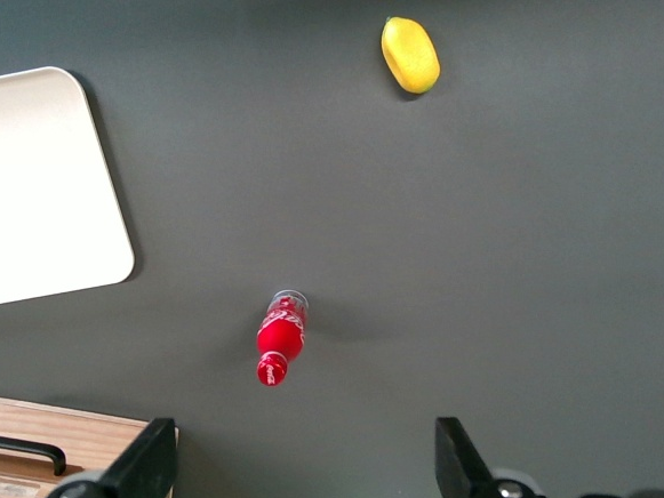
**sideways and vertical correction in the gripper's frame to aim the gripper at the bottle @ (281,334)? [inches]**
1.6 inches left and 2.0 inches down

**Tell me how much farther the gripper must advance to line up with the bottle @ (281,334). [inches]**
Around 12.2 inches

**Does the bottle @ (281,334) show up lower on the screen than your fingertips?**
No

